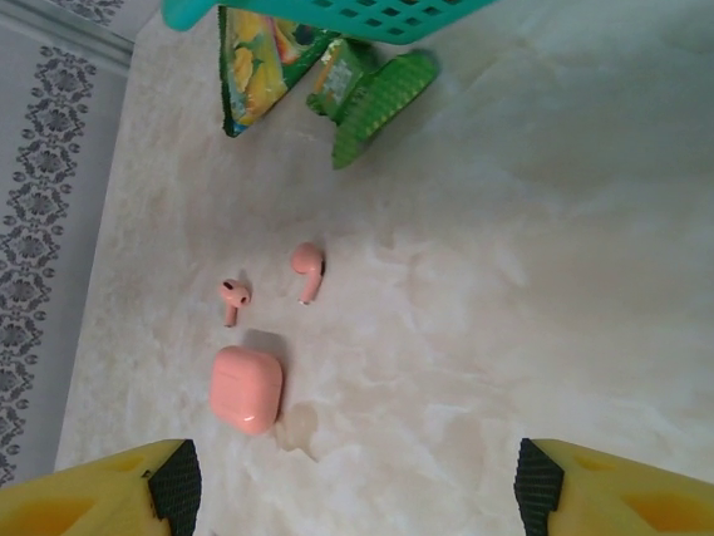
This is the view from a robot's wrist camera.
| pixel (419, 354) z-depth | 20.4 centimeters |
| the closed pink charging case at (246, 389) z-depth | 26.3 centimeters |
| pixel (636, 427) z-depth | 13.8 centimeters |
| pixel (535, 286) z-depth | 17.0 centimeters |
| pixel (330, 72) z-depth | 26.2 centimeters |
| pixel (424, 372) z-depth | 20.0 centimeters |
